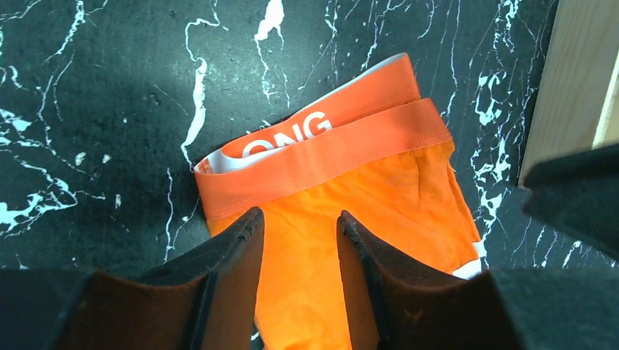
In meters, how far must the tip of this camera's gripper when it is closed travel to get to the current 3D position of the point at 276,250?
0.064

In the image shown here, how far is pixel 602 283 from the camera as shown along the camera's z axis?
0.108 feet

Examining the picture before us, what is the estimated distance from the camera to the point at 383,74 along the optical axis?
207 mm

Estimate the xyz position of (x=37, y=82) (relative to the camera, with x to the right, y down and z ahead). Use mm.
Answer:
(-126, -45, 147)

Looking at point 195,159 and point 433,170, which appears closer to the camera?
point 195,159

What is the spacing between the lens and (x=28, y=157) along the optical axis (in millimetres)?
153

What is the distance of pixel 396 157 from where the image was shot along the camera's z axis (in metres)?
0.221

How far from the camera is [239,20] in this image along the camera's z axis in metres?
0.174

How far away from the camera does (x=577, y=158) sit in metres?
0.131

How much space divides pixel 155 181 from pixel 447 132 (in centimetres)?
19.6

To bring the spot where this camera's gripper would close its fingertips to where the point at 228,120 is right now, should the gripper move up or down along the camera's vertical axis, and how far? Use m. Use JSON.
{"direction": "up", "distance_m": 0.051}

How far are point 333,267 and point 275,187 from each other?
0.077m

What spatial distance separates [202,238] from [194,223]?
11 mm

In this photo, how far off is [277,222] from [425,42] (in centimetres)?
16.2

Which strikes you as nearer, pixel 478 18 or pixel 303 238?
pixel 303 238

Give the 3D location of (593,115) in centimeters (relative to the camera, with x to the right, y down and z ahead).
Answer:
(22.1, -4.8, 23.7)

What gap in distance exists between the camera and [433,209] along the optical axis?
246mm

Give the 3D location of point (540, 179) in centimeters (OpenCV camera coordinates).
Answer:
(10.7, 0.0, 14.1)

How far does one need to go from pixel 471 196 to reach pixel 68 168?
29.0 centimetres

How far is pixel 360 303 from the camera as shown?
8.3cm

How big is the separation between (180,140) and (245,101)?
1.69 inches

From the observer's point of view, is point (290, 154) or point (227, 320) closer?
point (227, 320)

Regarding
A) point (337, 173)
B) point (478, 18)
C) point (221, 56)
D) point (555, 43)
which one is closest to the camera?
point (221, 56)

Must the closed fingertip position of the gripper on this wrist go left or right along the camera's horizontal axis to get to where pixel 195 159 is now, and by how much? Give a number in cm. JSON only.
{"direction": "left", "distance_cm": 6.0}

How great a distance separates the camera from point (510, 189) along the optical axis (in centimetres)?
29.1

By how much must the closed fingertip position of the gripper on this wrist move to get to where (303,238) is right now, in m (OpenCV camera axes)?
(0.002, 0.023, 0.061)

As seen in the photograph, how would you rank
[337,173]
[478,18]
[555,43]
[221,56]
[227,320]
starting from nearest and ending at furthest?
[227,320] → [221,56] → [337,173] → [478,18] → [555,43]
